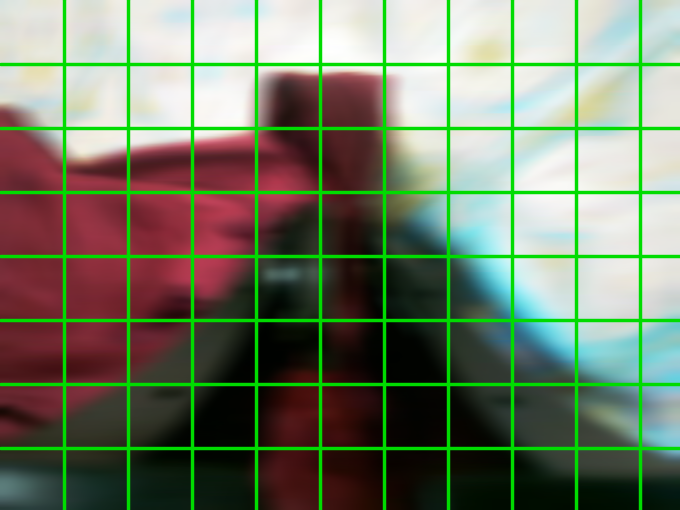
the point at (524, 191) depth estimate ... 5 inches
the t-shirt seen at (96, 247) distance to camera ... 7 inches
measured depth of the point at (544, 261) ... 5 inches
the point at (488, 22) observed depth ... 5 inches
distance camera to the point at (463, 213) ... 5 inches
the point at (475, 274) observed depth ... 5 inches
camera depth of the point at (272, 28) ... 6 inches
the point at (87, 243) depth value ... 7 inches
